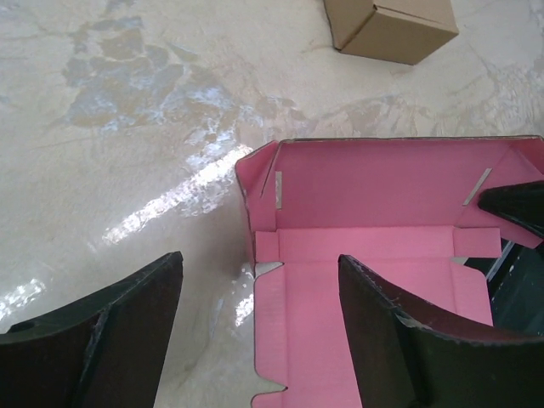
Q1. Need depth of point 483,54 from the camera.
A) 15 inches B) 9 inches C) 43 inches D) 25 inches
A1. A)

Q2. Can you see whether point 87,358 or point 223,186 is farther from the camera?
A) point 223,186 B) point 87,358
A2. A)

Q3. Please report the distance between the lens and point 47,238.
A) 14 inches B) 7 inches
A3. B)

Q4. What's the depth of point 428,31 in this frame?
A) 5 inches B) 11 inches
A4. B)

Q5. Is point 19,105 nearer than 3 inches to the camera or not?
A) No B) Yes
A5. A)

